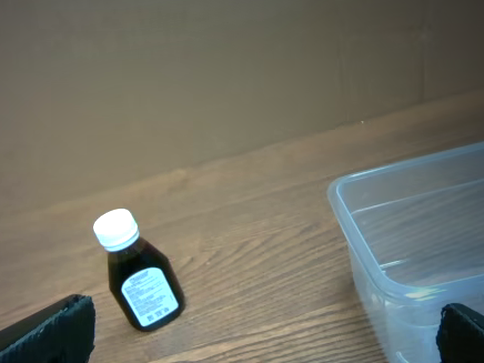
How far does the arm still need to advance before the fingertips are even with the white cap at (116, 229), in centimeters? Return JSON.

{"answer_cm": 16.2}

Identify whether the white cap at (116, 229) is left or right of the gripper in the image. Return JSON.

{"answer": "left"}

